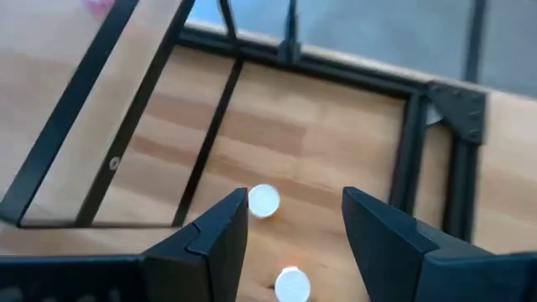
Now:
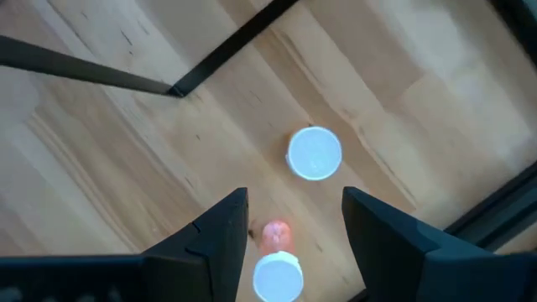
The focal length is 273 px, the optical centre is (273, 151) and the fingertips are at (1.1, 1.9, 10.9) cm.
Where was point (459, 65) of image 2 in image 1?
[318, 111]
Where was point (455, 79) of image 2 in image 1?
[322, 119]
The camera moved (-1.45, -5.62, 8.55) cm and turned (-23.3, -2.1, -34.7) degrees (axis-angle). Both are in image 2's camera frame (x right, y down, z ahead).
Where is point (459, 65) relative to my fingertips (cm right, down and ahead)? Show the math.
In image 1: (318, 111)
Lens distortion: small
Corrected for the turn = (318, 111) rotated by (23.3, 2.1, 34.7) degrees = (387, 34)
Shift in x = 387 - 459 = -72 px
Pixels from centre = 387 - 273 = 114 px
Depth = (focal length · move right - pixels from centre · move ahead) / shift = (273 · (-1.45) - 114 · 8.55) / (-72) = (-395.85 - 974.7) / (-72) = -1370.55 / (-72) = 19.0 cm
Right of the camera ≈ 13.1 cm
Down from the camera ≈ -6.1 cm
From the fingertips = (right, down, depth) - fingertips = (13.1, -6.1, 19.0) - (1.1, 1.9, 10.9) = (12.0, -8.0, 8.1) cm
Between the fingers? no
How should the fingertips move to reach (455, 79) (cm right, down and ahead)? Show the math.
In image 1: (322, 119)
Lens distortion: small
Corrected for the turn = (322, 119) rotated by (23.3, 2.1, 34.7) degrees = (384, 44)
Shift in x = 384 - 455 = -71 px
Pixels from centre = 384 - 273 = 111 px
Depth = (focal length · move right - pixels from centre · move ahead) / shift = (273 · (-1.45) - 111 · 8.55) / (-71) = (-395.85 - 949.05) / (-71) = -1344.9 / (-71) = 18.9 cm
Right of the camera ≈ 12.7 cm
Down from the camera ≈ -5.1 cm
From the fingertips = (right, down, depth) - fingertips = (12.7, -5.1, 18.9) - (1.1, 1.9, 10.9) = (11.6, -7.0, 8.0) cm
Between the fingers? no
